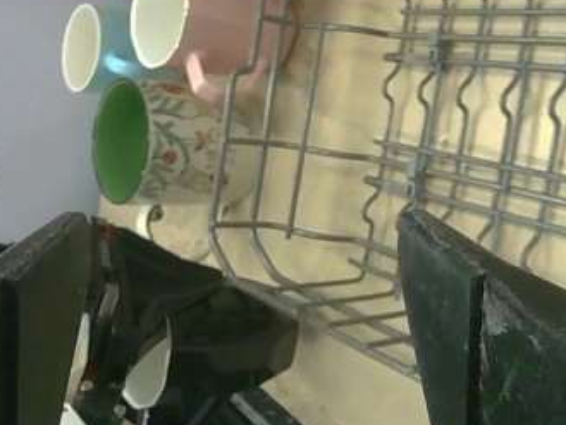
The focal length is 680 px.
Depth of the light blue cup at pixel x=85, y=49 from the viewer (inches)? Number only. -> 25.1
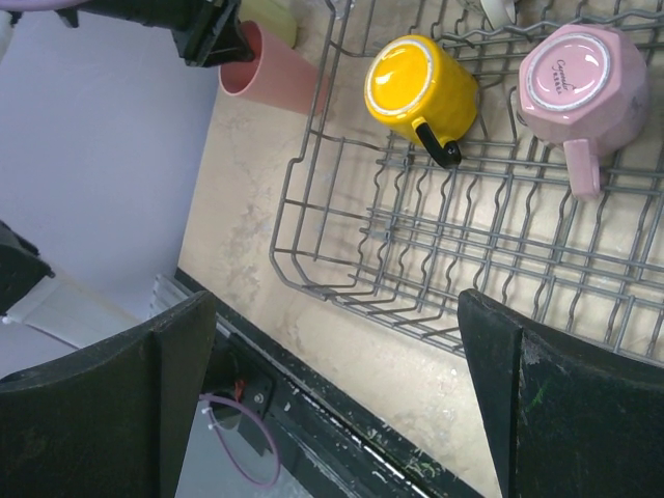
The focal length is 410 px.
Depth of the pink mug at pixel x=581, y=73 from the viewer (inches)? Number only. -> 9.9
